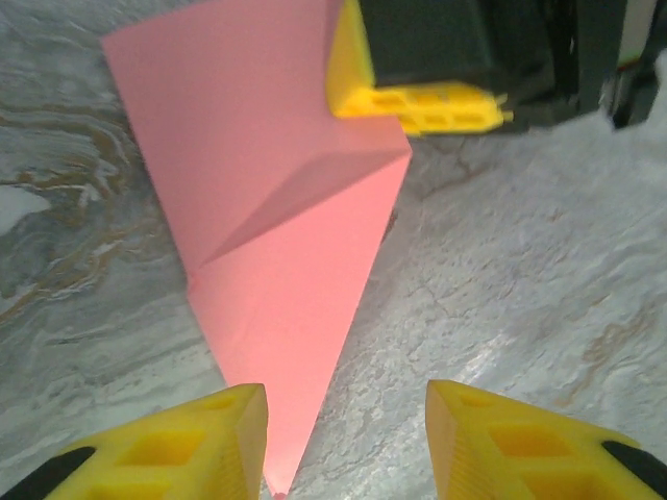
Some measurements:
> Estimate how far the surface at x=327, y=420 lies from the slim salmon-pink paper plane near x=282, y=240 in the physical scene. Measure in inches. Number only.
3.0
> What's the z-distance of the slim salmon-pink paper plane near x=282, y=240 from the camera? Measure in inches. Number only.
5.9
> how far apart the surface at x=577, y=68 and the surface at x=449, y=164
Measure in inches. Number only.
3.8
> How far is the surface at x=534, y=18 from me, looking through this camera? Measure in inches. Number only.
4.0
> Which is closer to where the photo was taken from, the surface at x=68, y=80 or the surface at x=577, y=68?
surface at x=577, y=68
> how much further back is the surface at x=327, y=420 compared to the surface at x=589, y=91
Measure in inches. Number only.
2.3
